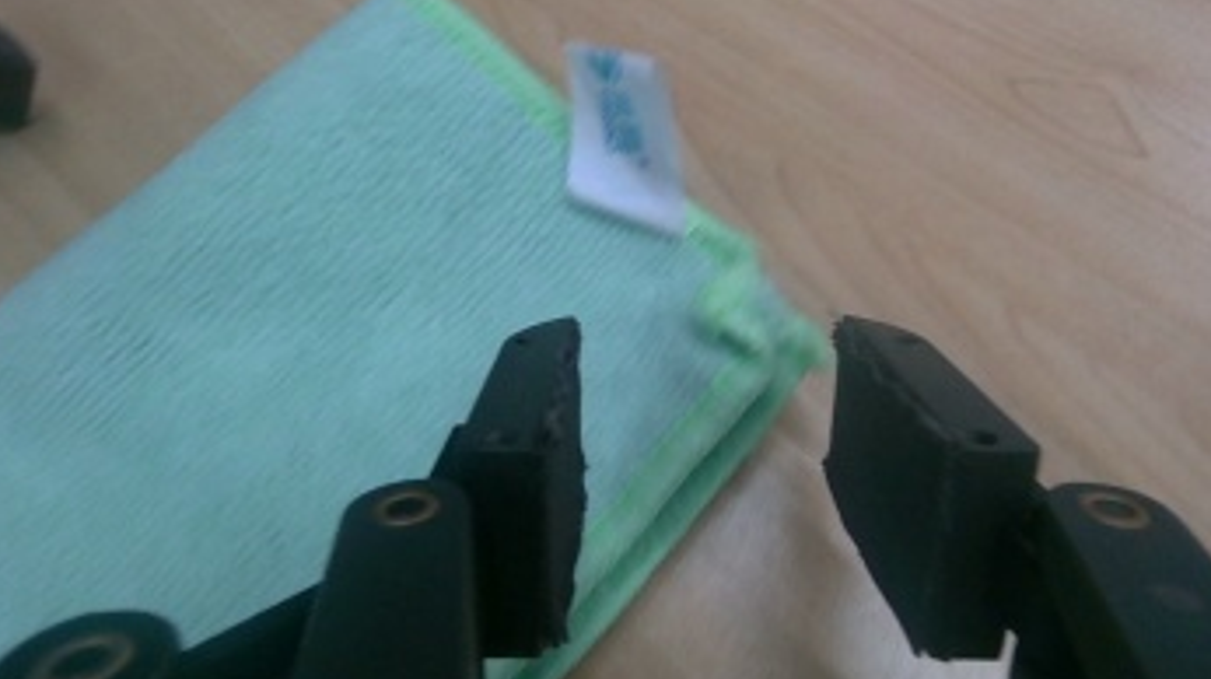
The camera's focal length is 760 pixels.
**Range to the green microfibre cloth? Give it in m.**
roughly 0.129 m

**How wide does the white tag measure? Give it in m.**
roughly 0.022 m

**Depth to the white tag, please. Give it in m.**
roughly 0.160 m

**I'd like to know the distance between the white tag at pixel x=624, y=148 and the green microfibre cloth at pixel x=225, y=369. Give it in m.**
roughly 0.087 m

